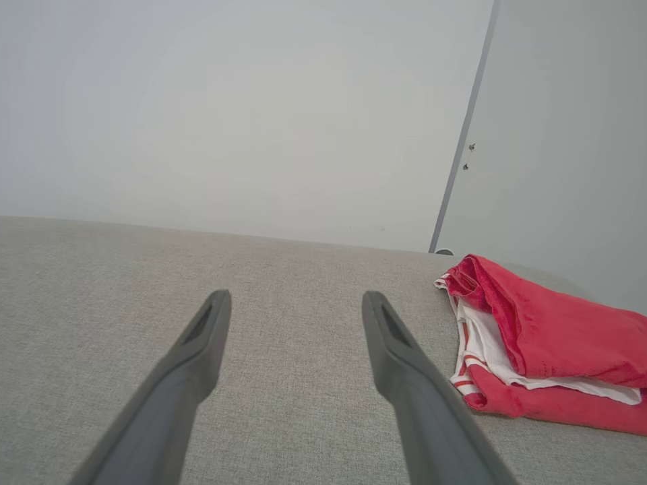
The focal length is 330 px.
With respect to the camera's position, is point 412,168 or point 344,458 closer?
point 344,458

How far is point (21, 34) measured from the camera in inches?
21.72

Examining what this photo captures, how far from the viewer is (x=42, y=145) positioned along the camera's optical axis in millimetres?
636

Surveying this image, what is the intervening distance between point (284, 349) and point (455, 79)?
0.531 meters

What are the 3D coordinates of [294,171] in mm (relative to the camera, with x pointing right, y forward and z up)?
(-56, 648, 136)

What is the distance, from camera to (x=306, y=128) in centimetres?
61.6

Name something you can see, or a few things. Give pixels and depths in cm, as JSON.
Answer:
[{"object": "garment", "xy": [563, 351], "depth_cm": 25.4}]

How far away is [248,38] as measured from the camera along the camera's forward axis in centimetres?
55.7

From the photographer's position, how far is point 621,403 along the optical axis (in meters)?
0.254

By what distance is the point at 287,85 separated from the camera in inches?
23.05

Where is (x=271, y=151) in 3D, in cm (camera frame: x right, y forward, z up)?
(-9.9, 63.3, 17.1)

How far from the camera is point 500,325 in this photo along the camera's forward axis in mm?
283

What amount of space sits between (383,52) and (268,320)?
0.483 metres

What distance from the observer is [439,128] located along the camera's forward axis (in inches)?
24.02

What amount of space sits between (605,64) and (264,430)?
767 millimetres

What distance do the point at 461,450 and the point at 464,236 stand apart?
73.7cm

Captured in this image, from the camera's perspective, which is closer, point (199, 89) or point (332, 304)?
point (332, 304)

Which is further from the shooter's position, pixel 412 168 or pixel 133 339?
pixel 412 168
